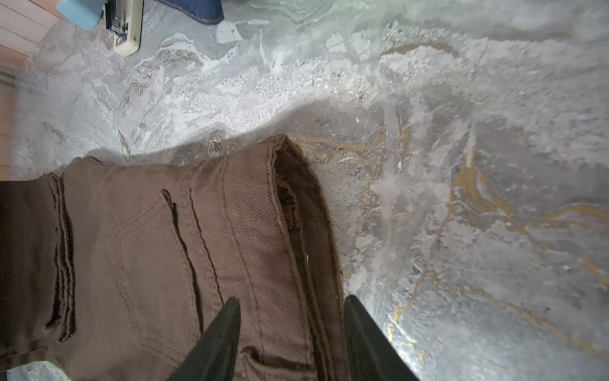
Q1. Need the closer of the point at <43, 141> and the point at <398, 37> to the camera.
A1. the point at <398, 37>

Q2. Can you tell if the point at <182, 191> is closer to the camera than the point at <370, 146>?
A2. nope

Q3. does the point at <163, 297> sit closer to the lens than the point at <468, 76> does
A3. nope

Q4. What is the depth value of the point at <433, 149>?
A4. around 118 millimetres

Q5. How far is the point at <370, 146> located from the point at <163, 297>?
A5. around 206 millimetres

